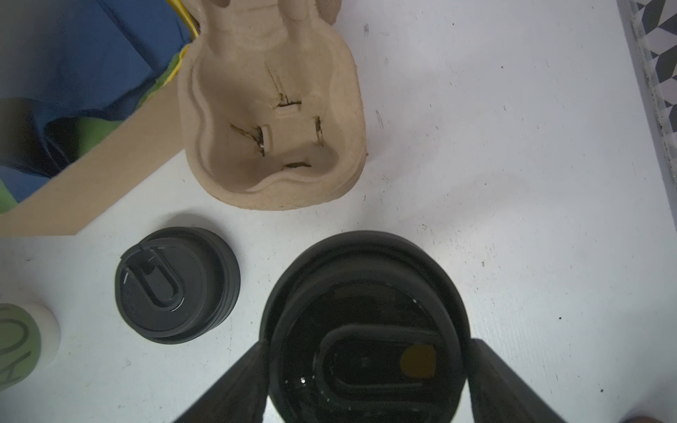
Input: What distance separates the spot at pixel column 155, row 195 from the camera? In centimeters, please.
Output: 21.7cm
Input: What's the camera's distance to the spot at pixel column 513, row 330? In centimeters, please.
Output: 20.1cm
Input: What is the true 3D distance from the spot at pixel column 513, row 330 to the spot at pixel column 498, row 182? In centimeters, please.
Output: 11.8cm
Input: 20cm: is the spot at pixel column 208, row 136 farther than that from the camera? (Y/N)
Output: N
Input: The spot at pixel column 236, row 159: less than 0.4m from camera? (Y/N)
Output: Y
